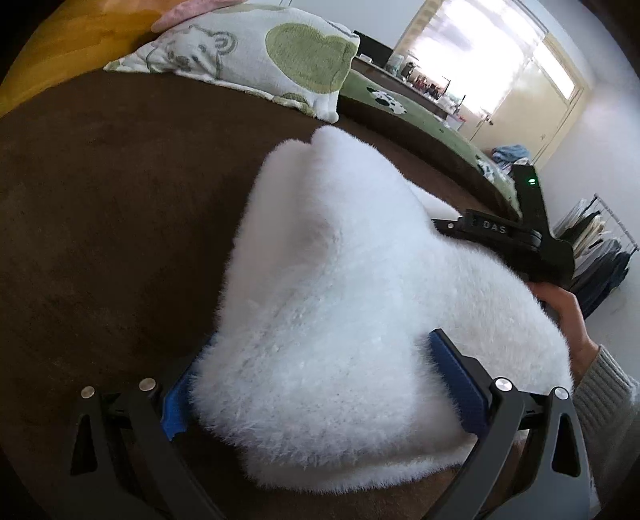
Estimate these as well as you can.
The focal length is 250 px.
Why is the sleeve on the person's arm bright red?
The sleeve isn't red; it's a light grey knit.

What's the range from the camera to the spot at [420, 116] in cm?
58.9

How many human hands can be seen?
One human hand is visible.

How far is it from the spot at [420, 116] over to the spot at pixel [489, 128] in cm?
182.8

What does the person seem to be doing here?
They seem to be handling or arranging a fluffy item on a brown surface with hand-held grippers.

